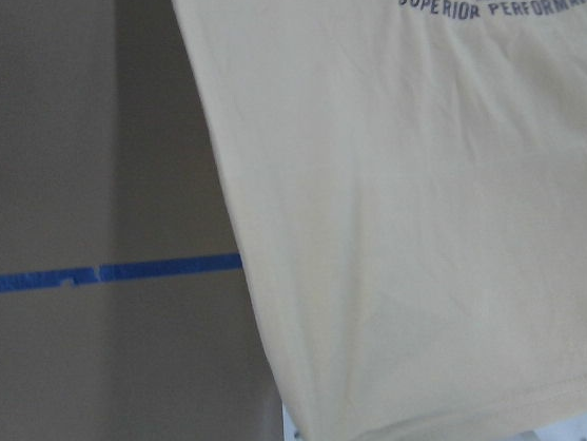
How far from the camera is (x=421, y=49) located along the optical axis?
0.296 meters

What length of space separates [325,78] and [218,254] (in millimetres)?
127

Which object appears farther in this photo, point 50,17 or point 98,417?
point 98,417

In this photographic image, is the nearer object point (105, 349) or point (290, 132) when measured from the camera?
point (290, 132)

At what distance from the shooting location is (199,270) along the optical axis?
12.25 inches

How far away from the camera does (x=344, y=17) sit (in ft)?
0.938

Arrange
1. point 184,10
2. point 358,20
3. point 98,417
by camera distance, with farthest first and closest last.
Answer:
1. point 98,417
2. point 358,20
3. point 184,10

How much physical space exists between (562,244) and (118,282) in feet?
0.933

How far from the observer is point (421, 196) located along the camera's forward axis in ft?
0.960

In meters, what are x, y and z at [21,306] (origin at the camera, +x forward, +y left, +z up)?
(0.286, 0.161, -0.051)

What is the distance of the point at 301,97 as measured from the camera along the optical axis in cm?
27.0

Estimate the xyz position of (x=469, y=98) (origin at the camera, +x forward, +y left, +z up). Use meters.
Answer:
(0.302, -0.107, 0.074)

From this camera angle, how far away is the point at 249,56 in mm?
265

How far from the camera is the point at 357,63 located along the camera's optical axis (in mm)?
284

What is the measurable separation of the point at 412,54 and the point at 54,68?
205 millimetres

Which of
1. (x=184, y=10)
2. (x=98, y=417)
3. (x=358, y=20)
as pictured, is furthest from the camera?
(x=98, y=417)

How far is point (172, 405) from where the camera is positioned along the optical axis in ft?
1.058

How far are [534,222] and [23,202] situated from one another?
31.1 cm

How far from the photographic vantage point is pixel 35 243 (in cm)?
28.0

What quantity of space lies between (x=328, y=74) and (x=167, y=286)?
162 mm

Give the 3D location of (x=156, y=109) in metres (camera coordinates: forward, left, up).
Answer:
(0.284, 0.080, 0.065)

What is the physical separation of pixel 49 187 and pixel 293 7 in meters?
0.173

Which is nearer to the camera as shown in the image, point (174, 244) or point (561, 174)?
point (174, 244)
